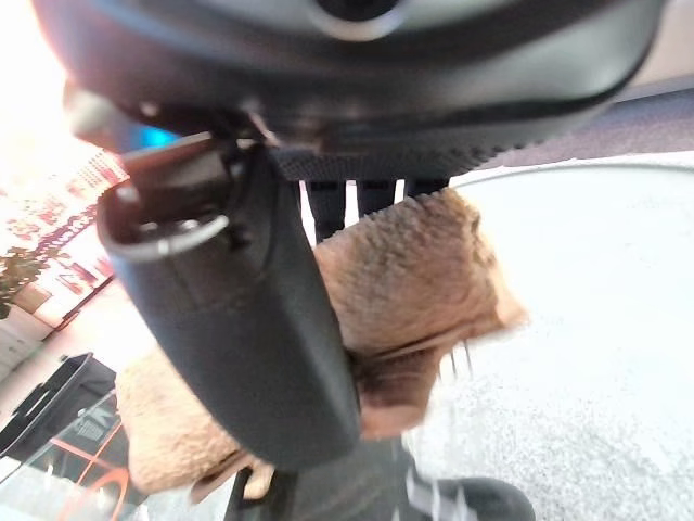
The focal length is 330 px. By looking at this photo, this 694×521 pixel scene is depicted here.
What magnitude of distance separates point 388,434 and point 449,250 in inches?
2.33

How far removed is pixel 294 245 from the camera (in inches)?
2.60

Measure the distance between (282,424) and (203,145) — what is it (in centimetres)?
6.4

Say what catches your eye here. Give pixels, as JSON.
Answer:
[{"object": "bunched cloth", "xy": [400, 272]}]

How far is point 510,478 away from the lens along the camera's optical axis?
141 mm

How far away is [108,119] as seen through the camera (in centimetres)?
4.8

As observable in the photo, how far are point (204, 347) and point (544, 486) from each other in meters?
0.204

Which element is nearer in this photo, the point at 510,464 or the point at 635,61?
the point at 635,61

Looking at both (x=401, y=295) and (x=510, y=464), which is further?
(x=510, y=464)

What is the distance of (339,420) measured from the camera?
0.087 meters

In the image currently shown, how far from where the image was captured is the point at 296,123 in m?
0.052

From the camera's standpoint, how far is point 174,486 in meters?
0.117

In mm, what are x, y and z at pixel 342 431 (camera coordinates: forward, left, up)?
(90, 1, -44)

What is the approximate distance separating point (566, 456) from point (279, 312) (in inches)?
8.28

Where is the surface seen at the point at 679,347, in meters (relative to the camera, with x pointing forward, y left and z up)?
(0.197, -0.204, -0.046)

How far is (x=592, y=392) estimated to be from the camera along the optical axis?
20.3 centimetres

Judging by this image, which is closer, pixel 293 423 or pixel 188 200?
pixel 188 200

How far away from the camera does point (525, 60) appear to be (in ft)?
0.148
